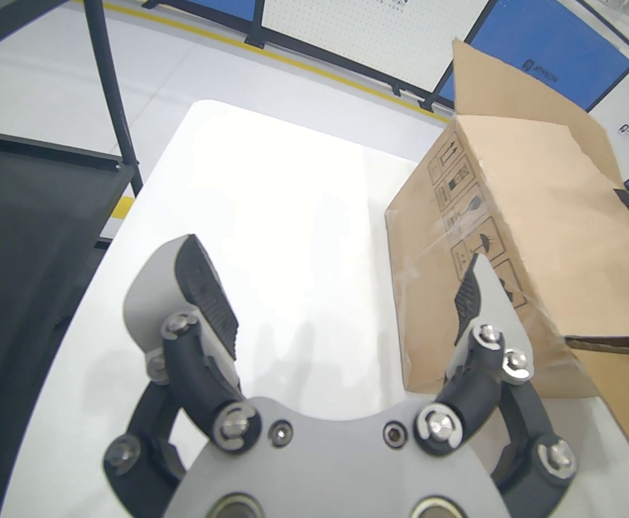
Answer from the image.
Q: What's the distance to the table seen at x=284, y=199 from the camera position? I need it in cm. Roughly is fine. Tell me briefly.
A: Estimated at 34 cm.
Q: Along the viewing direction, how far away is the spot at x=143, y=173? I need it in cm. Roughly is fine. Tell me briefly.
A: Depth: 108 cm.
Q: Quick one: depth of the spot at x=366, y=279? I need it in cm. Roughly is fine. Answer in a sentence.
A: It's roughly 32 cm from the lens.
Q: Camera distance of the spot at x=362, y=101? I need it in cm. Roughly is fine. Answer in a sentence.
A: The spot at x=362, y=101 sits about 195 cm away.
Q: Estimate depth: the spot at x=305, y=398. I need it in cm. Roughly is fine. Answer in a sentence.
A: That's 24 cm.
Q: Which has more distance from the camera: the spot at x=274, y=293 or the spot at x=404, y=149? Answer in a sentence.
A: It's the spot at x=404, y=149.
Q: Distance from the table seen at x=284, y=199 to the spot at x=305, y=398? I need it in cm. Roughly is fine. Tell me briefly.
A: About 22 cm, straight-line.
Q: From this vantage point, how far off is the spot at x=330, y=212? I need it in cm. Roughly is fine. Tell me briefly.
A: About 36 cm.
